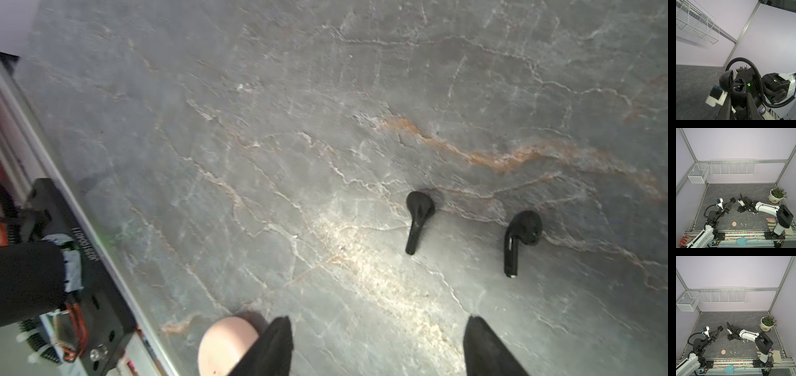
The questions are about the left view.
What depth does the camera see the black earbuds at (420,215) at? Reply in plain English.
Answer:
I'd say 16.2 centimeters.
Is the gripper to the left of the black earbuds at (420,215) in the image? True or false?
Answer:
True
